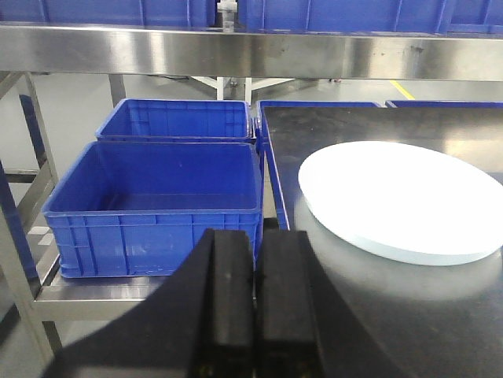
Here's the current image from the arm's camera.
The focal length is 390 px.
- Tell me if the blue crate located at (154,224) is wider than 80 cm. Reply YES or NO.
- NO
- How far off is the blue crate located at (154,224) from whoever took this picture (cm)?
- Approx. 77.0 cm
